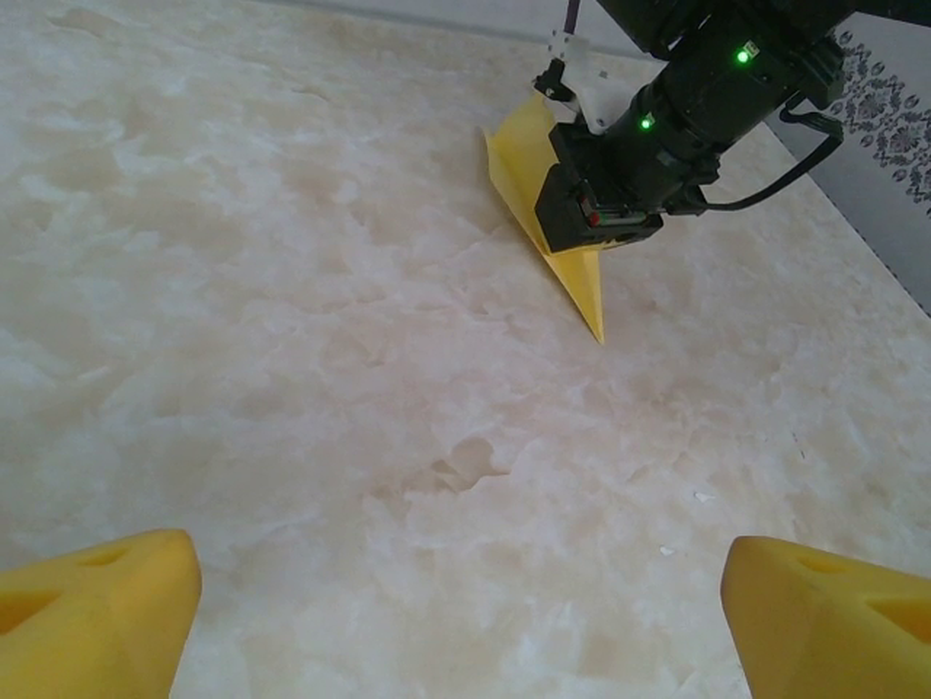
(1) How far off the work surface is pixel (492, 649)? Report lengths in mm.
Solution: 0 mm
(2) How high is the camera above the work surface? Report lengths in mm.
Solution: 276 mm
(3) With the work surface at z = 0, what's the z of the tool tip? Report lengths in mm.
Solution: 185 mm
